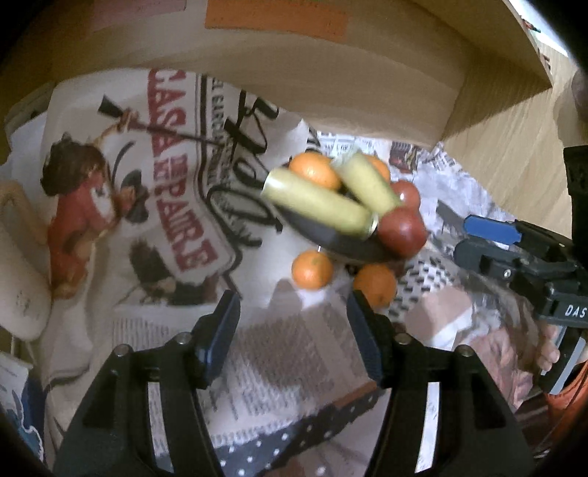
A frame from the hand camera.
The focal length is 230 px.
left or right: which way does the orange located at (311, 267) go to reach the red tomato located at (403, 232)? right
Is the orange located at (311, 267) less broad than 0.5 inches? no
